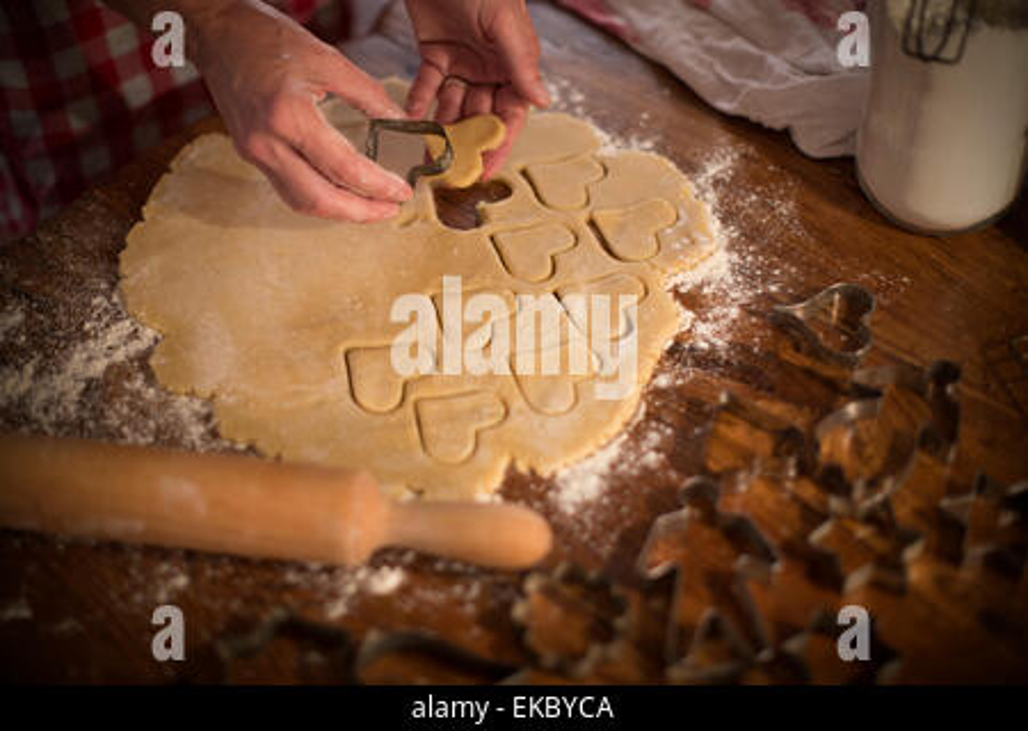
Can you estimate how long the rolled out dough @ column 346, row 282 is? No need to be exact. approx. 13 in
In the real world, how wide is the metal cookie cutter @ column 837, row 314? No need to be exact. approx. 2 in
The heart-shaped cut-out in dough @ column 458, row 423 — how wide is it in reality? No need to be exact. approx. 2 in
